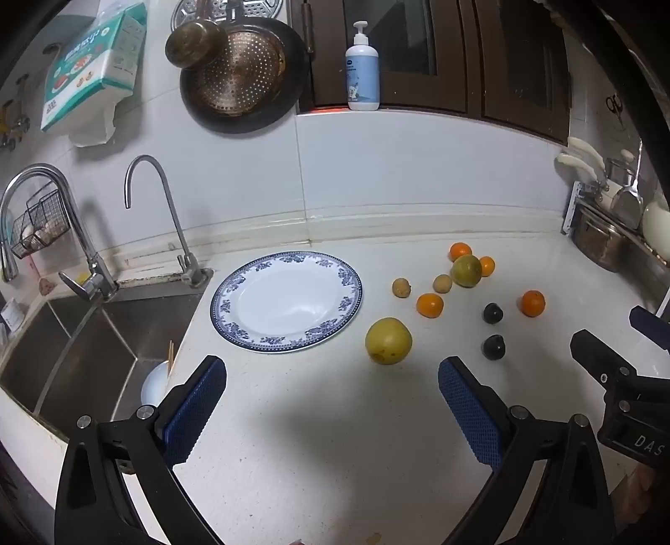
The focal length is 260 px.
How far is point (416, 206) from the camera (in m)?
0.49
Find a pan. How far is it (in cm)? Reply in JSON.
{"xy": [256, 78], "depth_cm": 28.8}
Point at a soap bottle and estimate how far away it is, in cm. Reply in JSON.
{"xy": [366, 76], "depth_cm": 33.5}
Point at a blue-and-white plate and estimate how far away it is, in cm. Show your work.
Pixel: (284, 301)
Endpoints: (210, 314), (362, 289)
Size in the image = sqrt((362 - 210)**2 + (314 - 289)**2) = 154 px
True size ~ 21.5 cm
Distance = focal length * true size / size in the image = 260 * 21.5 / 154 = 36.3 cm
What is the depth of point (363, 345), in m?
0.29
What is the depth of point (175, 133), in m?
0.35
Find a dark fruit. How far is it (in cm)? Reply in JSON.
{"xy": [494, 345], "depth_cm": 24.3}
